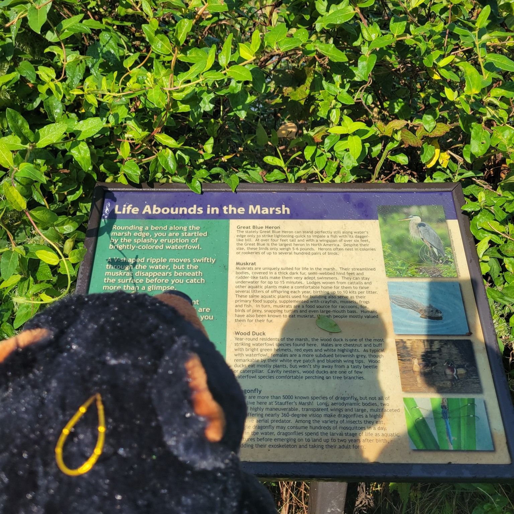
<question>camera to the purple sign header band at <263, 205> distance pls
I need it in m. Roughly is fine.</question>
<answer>About 0.99 m from the camera.</answer>
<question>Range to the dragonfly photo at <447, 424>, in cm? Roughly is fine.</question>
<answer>Its depth is about 83 cm.</answer>
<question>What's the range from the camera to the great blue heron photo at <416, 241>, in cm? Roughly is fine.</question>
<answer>Close to 95 cm.</answer>
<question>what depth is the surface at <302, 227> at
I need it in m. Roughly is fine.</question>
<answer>Close to 0.96 m.</answer>
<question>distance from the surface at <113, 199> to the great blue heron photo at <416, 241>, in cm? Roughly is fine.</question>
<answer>Approximately 52 cm.</answer>
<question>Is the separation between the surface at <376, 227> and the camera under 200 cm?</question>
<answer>Yes.</answer>
